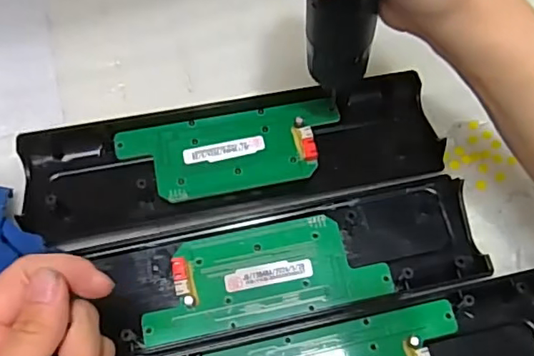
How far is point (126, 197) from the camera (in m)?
0.328
